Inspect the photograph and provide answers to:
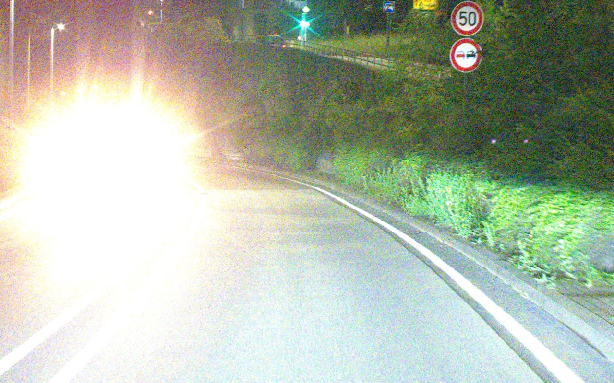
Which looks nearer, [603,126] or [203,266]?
[603,126]

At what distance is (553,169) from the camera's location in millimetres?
17835

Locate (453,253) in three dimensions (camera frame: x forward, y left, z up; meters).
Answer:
(20.26, -1.81, -0.76)

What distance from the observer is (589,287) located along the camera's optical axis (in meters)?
14.5

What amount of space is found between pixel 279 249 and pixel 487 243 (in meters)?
2.78

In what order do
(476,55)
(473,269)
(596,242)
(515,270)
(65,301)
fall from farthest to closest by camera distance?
(476,55) → (473,269) → (515,270) → (596,242) → (65,301)

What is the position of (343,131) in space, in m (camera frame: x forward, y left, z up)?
(53.08, -1.19, 1.94)

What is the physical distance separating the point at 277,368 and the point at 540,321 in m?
3.28

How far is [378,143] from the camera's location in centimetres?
4089

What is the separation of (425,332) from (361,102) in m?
37.1

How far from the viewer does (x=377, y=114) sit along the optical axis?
46406 mm

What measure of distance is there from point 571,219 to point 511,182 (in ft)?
13.6

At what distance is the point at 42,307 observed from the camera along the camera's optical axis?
14.1 m

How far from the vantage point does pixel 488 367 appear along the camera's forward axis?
10.6 meters

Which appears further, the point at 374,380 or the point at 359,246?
the point at 359,246

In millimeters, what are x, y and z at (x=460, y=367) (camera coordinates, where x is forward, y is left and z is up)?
(10561, -983, -1126)

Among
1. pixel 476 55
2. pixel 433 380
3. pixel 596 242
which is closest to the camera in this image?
pixel 433 380

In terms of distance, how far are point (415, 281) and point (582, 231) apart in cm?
184

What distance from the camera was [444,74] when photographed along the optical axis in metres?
32.4

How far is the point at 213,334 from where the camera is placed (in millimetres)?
12327

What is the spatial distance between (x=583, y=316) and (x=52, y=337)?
3939 millimetres

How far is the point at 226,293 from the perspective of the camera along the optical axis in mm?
15341

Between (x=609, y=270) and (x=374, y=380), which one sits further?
(x=609, y=270)
